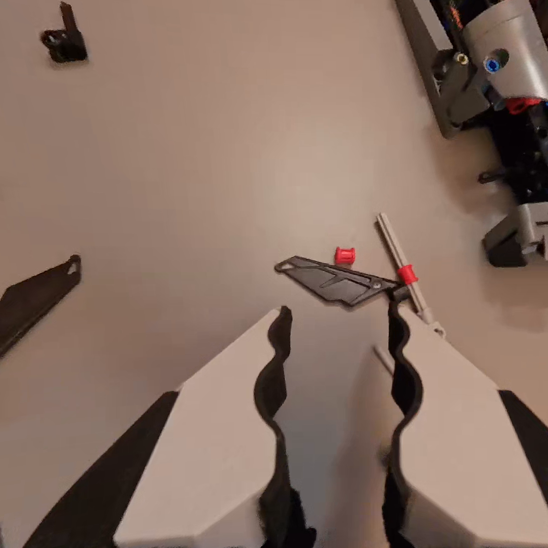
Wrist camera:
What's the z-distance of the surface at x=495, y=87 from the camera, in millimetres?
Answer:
157
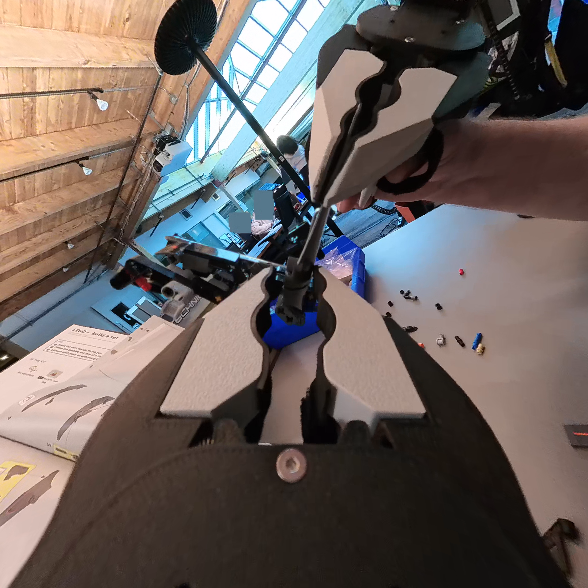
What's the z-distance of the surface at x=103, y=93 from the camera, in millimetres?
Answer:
3257
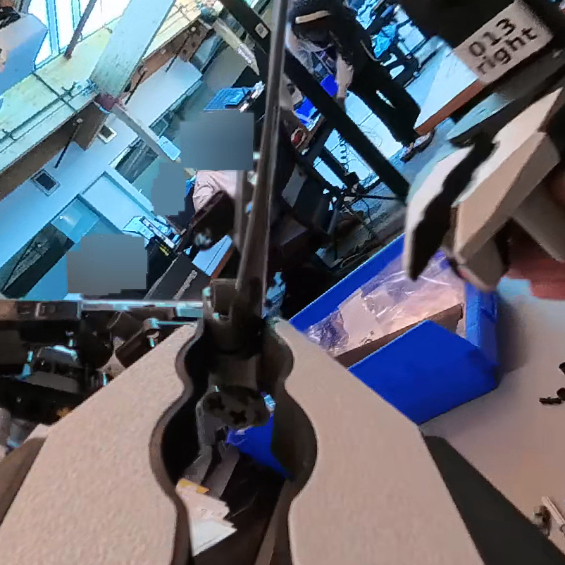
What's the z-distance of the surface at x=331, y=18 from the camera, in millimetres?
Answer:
2740
